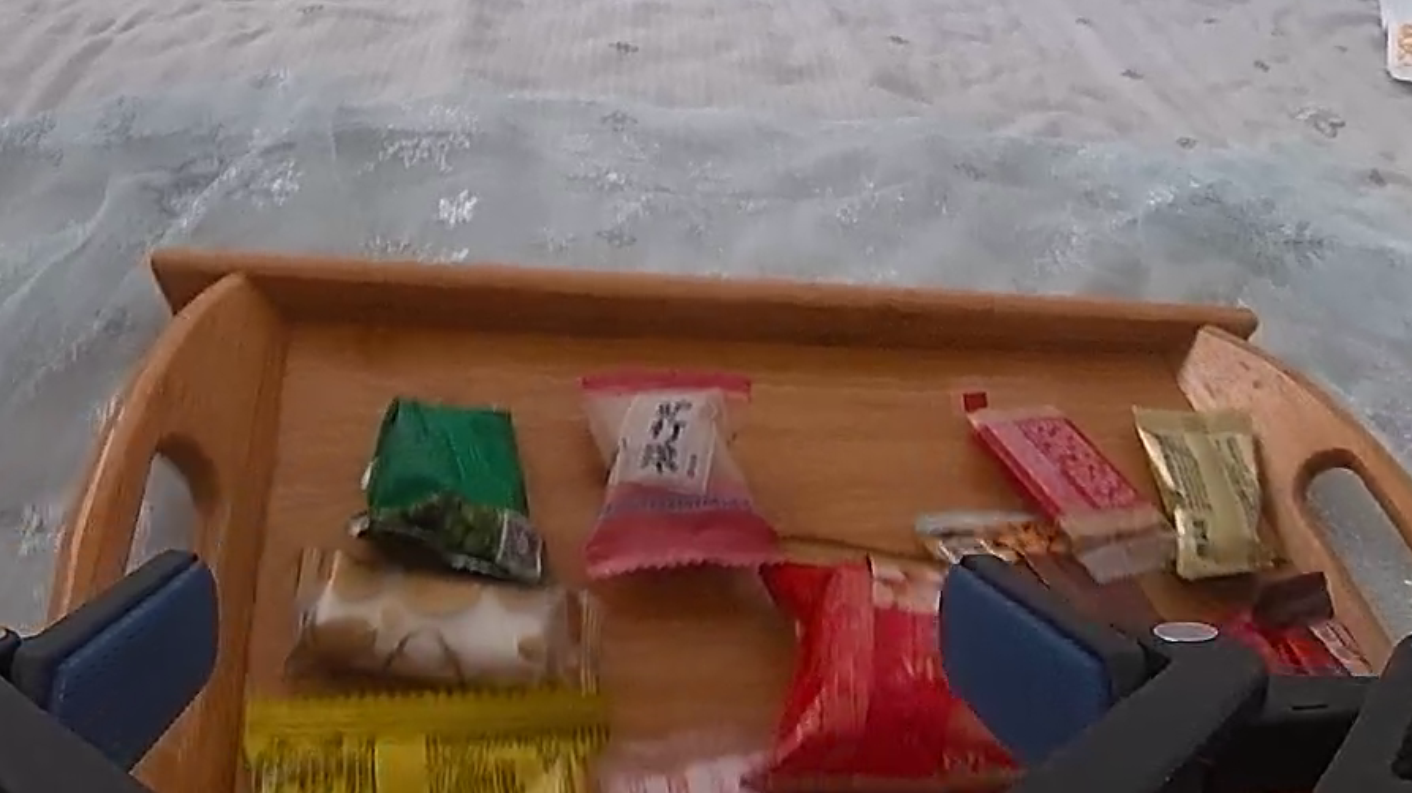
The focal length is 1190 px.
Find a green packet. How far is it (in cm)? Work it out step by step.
Pixel: (449, 469)
Edge pixels: (369, 468), (525, 500)
Span in pixels = sqrt((525 - 369)^2 + (500 - 468)^2) = 159 px
Physical span: about 3.8 cm
Depth = focal length * physical span / span in pixels = 1190 * 3.8 / 159 = 28.4 cm
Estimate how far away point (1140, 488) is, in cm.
32.9
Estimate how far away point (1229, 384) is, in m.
0.362
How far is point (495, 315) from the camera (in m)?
0.348
